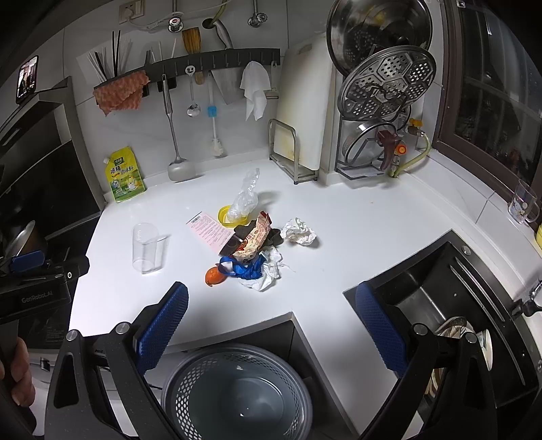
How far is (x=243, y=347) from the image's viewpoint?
33.2 centimetres

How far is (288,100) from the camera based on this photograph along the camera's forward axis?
54.6cm

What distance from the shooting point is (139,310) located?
31.0cm

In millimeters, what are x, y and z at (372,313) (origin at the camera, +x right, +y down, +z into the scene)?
(49, 40, 87)

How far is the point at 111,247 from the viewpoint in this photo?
0.431 m

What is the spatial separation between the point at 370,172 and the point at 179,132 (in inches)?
24.70

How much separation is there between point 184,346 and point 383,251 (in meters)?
0.431

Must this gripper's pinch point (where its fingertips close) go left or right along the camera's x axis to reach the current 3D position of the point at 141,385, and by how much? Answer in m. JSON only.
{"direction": "left", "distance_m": 0.041}

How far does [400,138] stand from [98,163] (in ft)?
3.388

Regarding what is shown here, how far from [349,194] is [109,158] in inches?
31.67

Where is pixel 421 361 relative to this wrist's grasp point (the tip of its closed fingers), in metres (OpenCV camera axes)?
(0.050, 0.008, -0.082)

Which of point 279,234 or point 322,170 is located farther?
point 322,170

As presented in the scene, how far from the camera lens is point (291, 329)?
425mm

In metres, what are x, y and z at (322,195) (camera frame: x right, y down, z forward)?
(0.144, -0.101, 0.570)

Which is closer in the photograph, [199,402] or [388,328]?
[388,328]

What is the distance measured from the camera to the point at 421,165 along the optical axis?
554mm

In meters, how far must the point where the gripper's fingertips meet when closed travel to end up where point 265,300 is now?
0.223

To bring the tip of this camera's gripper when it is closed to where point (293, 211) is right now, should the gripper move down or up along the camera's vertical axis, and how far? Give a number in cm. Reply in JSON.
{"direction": "up", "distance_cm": 8.5}

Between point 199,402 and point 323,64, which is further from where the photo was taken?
point 323,64

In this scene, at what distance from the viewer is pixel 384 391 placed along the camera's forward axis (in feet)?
0.664

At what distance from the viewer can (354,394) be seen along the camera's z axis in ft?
0.685

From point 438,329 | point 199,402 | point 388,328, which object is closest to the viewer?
point 388,328

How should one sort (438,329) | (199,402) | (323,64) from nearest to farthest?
1. (199,402)
2. (323,64)
3. (438,329)

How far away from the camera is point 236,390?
1.479 feet

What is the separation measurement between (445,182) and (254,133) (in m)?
0.685

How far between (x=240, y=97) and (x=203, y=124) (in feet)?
0.494

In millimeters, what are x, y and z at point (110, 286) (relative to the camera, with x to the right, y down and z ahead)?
(-354, 120, 344)
